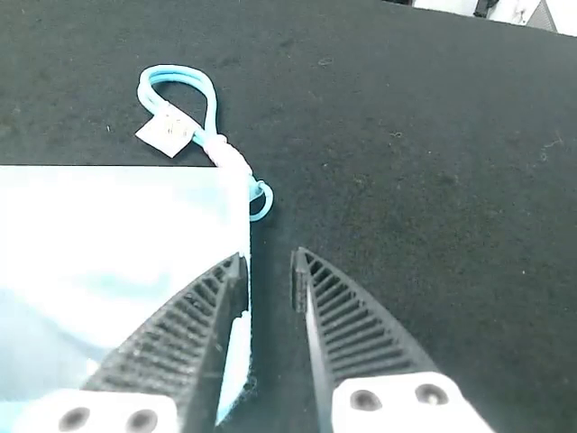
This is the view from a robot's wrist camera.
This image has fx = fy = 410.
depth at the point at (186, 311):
10.4 centimeters
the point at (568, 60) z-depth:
39.1 centimeters
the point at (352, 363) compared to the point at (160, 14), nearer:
the point at (352, 363)
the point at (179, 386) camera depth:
8.1 centimeters
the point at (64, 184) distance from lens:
24.4 centimeters
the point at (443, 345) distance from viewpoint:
23.5 centimeters
